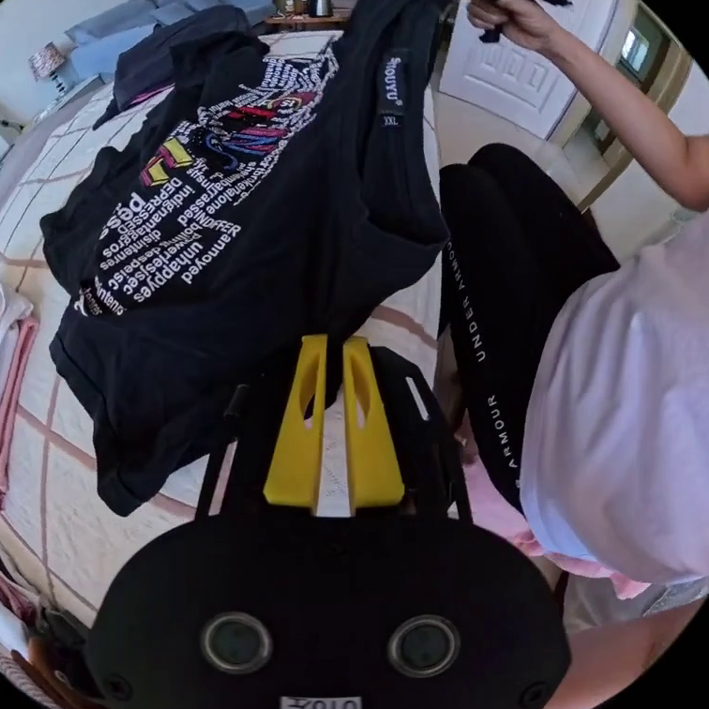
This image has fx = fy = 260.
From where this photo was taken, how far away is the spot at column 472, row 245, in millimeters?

About 289 mm.

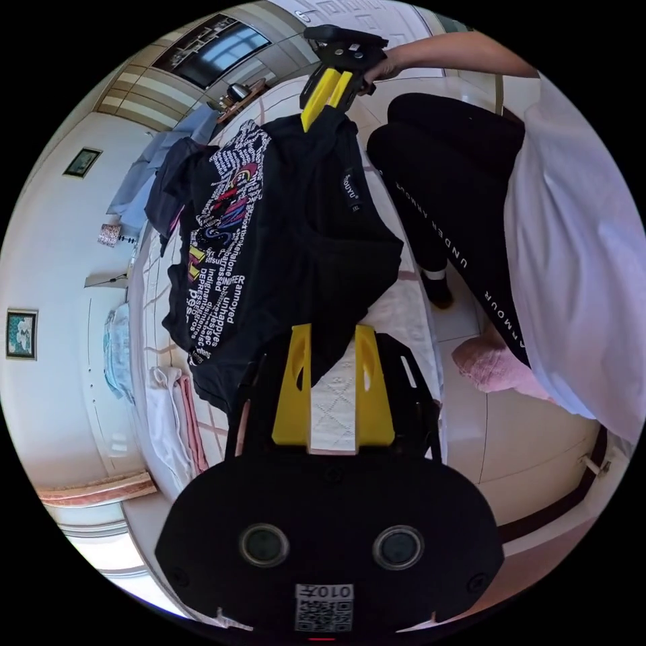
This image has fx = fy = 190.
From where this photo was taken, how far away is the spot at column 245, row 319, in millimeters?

About 193 mm.

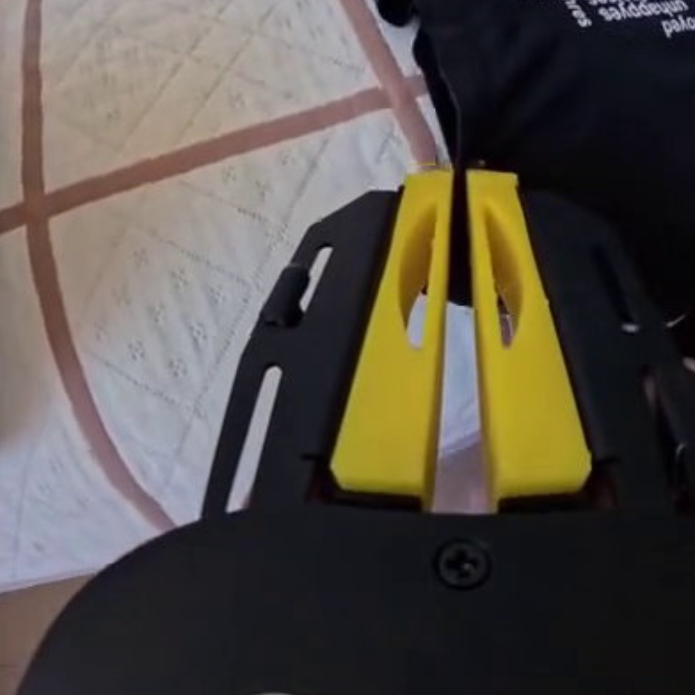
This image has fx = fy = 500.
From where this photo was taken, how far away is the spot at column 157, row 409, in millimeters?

About 196 mm.

